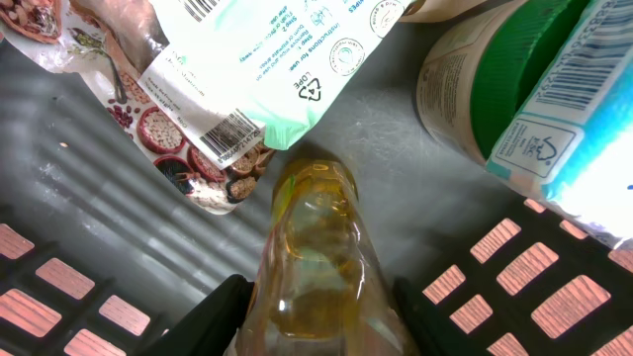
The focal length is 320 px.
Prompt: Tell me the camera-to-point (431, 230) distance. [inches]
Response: It's roughly 7.2 in from the lens.

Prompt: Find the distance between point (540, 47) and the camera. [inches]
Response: Depth: 3.1 in.

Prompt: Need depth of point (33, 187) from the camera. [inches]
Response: Roughly 6.7 in.

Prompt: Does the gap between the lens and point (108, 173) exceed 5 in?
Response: Yes.

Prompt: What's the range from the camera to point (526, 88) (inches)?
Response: That's 3.2 in.

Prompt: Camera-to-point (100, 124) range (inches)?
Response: The camera is 6.4 in from point (100, 124).

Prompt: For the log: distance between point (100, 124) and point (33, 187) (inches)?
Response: About 2.1 in.

